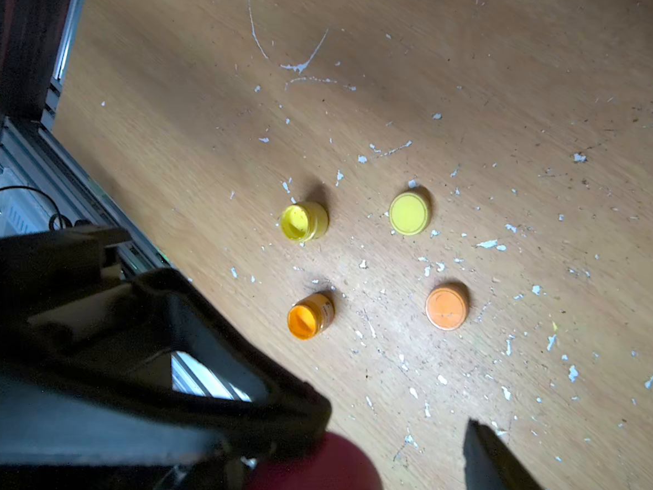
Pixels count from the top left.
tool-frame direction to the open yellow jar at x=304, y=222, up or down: Down.
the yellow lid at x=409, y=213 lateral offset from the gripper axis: 4.9 centimetres right.
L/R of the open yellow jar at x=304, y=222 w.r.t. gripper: Left.
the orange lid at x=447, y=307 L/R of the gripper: Right.
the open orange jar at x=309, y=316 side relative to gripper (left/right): Left.
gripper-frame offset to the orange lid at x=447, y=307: 7.8 centimetres right, 8.9 centimetres down and 17.6 centimetres forward.
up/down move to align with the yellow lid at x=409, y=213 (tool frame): 2.9 centimetres down.
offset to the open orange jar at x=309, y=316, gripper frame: 3.2 centimetres left, 11.4 centimetres down and 19.8 centimetres forward.
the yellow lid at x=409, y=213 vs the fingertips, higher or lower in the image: Higher.
